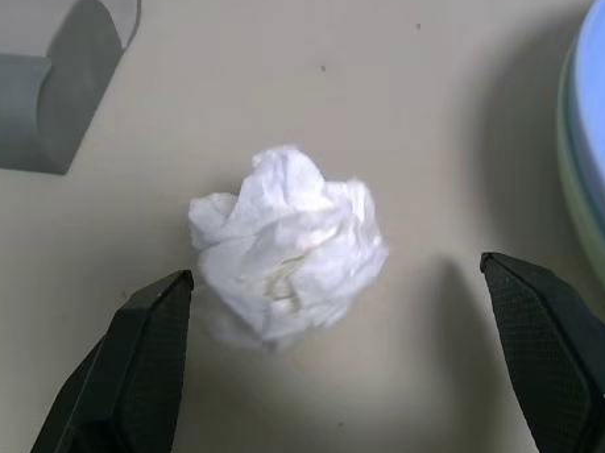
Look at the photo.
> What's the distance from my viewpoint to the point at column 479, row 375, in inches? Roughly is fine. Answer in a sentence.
The point at column 479, row 375 is at a depth of 5 in.
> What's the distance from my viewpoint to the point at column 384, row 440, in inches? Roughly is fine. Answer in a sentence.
The point at column 384, row 440 is at a depth of 4 in.
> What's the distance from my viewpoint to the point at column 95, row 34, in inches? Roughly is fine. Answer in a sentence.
The point at column 95, row 34 is at a depth of 6 in.
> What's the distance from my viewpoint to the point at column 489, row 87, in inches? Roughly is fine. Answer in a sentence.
The point at column 489, row 87 is at a depth of 7 in.
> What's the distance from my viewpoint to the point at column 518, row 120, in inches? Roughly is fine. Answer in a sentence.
The point at column 518, row 120 is at a depth of 7 in.
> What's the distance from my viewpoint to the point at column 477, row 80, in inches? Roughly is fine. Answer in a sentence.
The point at column 477, row 80 is at a depth of 7 in.
